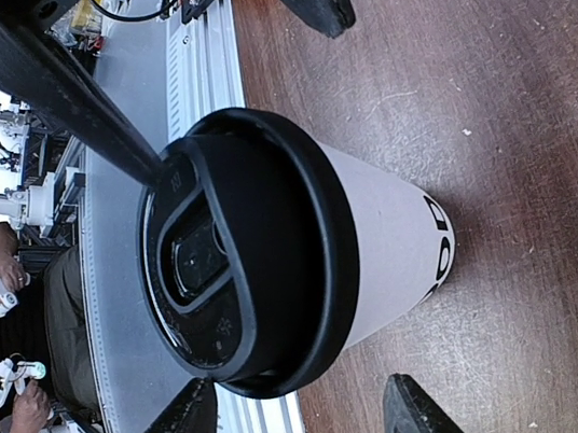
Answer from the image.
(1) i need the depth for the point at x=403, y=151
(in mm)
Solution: roughly 190 mm
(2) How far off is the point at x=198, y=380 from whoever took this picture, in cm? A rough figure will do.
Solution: roughly 9 cm
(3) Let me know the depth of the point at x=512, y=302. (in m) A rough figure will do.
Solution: roughly 0.14 m
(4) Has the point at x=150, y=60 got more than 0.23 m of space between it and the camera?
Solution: yes
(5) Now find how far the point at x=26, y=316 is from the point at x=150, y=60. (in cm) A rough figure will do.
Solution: roughly 77 cm
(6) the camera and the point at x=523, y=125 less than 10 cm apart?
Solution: no
